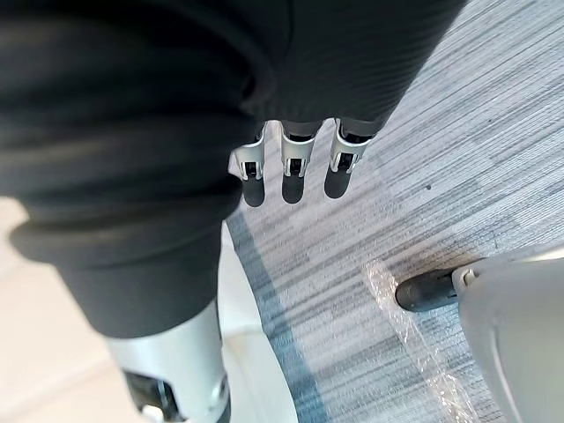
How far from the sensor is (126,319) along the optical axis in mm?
63

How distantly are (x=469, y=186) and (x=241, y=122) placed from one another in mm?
584

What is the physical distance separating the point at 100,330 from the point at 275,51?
0.079 m

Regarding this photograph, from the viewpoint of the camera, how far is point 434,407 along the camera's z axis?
48.1 centimetres

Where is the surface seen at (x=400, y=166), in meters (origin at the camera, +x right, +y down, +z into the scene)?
(0.256, -0.115, 0.549)

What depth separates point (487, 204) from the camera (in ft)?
1.612

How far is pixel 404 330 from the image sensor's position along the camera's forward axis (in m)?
0.527

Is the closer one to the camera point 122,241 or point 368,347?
point 122,241

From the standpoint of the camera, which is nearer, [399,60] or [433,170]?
[399,60]

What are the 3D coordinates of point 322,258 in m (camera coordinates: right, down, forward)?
(0.107, 0.083, 0.608)

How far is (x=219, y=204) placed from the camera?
0.065 metres

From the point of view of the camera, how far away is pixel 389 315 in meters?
0.540

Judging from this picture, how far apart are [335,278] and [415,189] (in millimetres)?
245

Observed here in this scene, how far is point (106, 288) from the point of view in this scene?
2.39 inches

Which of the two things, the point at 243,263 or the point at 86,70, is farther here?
the point at 243,263

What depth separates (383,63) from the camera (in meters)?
0.069

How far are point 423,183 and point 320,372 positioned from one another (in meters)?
0.441

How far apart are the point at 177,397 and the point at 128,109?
0.074 meters

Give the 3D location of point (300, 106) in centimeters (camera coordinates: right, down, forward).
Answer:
(0.8, -3.6, 8.2)

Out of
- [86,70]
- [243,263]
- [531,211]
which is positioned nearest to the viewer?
[86,70]

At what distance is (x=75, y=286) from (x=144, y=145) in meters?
0.040

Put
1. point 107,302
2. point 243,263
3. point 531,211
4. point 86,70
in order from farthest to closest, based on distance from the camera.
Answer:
point 243,263, point 531,211, point 107,302, point 86,70

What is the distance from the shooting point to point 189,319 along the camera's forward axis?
7.0cm
